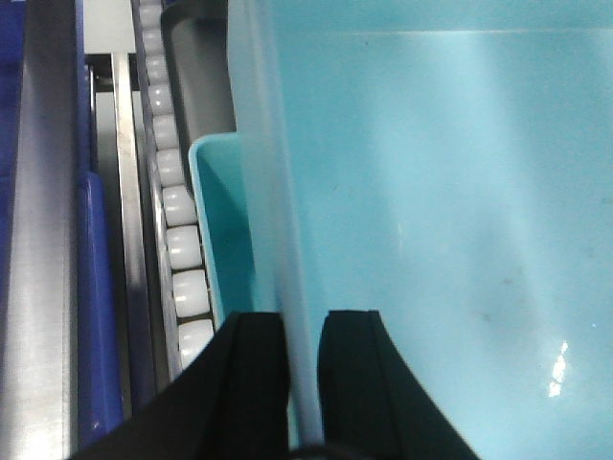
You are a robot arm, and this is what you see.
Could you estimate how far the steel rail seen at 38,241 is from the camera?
Its depth is about 0.303m.
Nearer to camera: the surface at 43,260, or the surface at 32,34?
It looks like the surface at 43,260 is nearer.
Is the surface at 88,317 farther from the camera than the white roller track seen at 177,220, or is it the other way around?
the white roller track seen at 177,220
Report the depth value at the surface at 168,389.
It's 0.079m away.
